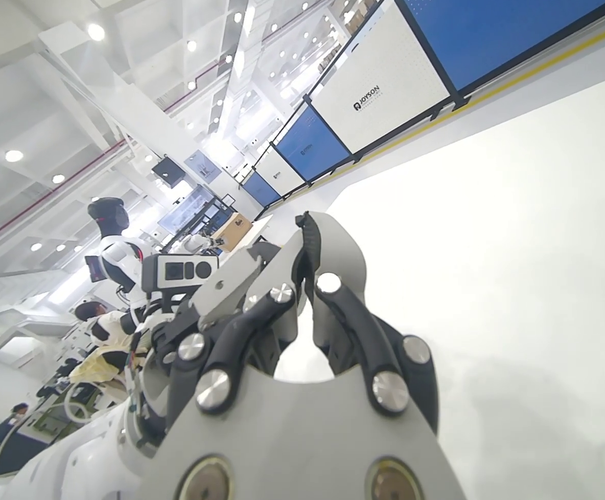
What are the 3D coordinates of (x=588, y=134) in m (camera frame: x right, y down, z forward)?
(0.315, -0.126, 0.209)

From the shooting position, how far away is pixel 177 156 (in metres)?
4.064

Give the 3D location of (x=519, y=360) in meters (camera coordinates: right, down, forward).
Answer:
(0.159, 0.080, 0.161)

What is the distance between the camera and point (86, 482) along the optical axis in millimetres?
200

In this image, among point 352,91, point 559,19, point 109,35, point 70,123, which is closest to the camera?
point 559,19

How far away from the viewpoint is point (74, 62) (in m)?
2.746

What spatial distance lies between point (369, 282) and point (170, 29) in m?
5.167

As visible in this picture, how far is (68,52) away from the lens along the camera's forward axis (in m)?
2.629

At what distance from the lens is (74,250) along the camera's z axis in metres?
5.138

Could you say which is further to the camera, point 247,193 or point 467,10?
point 247,193

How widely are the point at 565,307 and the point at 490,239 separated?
0.094 metres

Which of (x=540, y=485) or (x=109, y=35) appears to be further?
(x=109, y=35)

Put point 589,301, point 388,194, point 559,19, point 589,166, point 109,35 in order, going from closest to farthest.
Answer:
point 589,301 < point 589,166 < point 388,194 < point 559,19 < point 109,35

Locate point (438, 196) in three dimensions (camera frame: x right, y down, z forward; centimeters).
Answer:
(21.8, -8.6, 33.7)

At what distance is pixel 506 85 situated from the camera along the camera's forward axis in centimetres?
154.7

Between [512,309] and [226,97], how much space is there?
6.510m

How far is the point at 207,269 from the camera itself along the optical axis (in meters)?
0.247

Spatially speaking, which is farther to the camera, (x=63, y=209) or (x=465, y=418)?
(x=63, y=209)

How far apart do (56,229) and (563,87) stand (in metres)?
7.319

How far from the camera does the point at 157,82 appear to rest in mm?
3937

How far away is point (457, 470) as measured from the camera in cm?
15.7

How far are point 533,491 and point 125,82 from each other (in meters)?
5.299

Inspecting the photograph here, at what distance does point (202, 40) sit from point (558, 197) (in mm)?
5502
